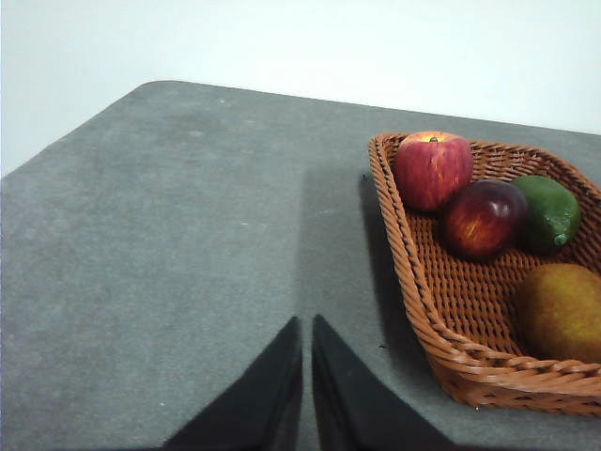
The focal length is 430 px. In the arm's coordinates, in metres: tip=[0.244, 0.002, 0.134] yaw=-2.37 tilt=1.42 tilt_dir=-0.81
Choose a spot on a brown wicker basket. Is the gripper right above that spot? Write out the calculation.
Brown wicker basket: at (410, 266)
Spot straight below the gripper: below the image
Error right in the image ≈ 0.064 m
Error up in the image ≈ 0.112 m
Image right, in the arm's axes = (cos(yaw), sin(yaw)) = (cos(-2.37), sin(-2.37)) = (-0.717, -0.697)
Image up, in the arm's axes = (-sin(yaw), cos(yaw)) = (0.697, -0.717)
Move = error right × image right + error up × image up = 0.064 × (-0.717, -0.697) + 0.112 × (0.697, -0.717) = (0.032, -0.125) m
Target = tip + move = (0.244, 0.002) + (0.032, -0.125) = (0.276, -0.123) m
Length of the move = √(0.032² + (-0.125)²) = 0.129 m
Lined up (within 0.02 m)? 0.129 ≥ 0.02, so no
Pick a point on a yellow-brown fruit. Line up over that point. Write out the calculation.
Yellow-brown fruit: at (561, 311)
Spot straight below the gripper: below the image
Error right in the image ≈ 0.147 m
Error up in the image ≈ 0.094 m
Image right, in the arm's axes = (cos(yaw), sin(yaw)) = (cos(-2.37), sin(-2.37)) = (-0.717, -0.697)
Image up, in the arm's axes = (-sin(yaw), cos(yaw)) = (0.697, -0.717)
Move = error right × image right + error up × image up = 0.147 × (-0.717, -0.697) + 0.094 × (0.697, -0.717) = (-0.040, -0.170) m
Target = tip + move = (0.244, 0.002) + (-0.040, -0.170) = (0.204, -0.168) m
Length of the move = √((-0.040)² + (-0.170)²) = 0.175 m
Already lined up (within 0.02 m)? 0.175 ≥ 0.02, so no
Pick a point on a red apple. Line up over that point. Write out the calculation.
Red apple: at (432, 168)
Spot straight below the gripper: below the image
Error right in the image ≈ 0.108 m
Error up in the image ≈ 0.246 m
Image right, in the arm's axes = (cos(yaw), sin(yaw)) = (cos(-2.37), sin(-2.37)) = (-0.717, -0.697)
Image up, in the arm's axes = (-sin(yaw), cos(yaw)) = (0.697, -0.717)
Move = error right × image right + error up × image up = 0.108 × (-0.717, -0.697) + 0.246 × (0.697, -0.717) = (0.094, -0.252) m
Target = tip + move = (0.244, 0.002) + (0.094, -0.252) = (0.338, -0.250) m
Length of the move = √(0.094² + (-0.252)²) = 0.269 m
Already lined up (within 0.02 m)? 0.269 ≥ 0.02, so no
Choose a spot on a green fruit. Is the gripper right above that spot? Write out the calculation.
Green fruit: at (549, 211)
Spot straight below the gripper: below the image
Error right in the image ≈ 0.195 m
Error up in the image ≈ 0.208 m
Image right, in the arm's axes = (cos(yaw), sin(yaw)) = (cos(-2.37), sin(-2.37)) = (-0.717, -0.697)
Image up, in the arm's axes = (-sin(yaw), cos(yaw)) = (0.697, -0.717)
Move = error right × image right + error up × image up = 0.195 × (-0.717, -0.697) + 0.208 × (0.697, -0.717) = (0.005, -0.285) m
Target = tip + move = (0.244, 0.002) + (0.005, -0.285) = (0.249, -0.283) m
Length of the move = √(0.005² + (-0.285)²) = 0.285 m
Lined up (within 0.02 m)? 0.285 ≥ 0.02, so no
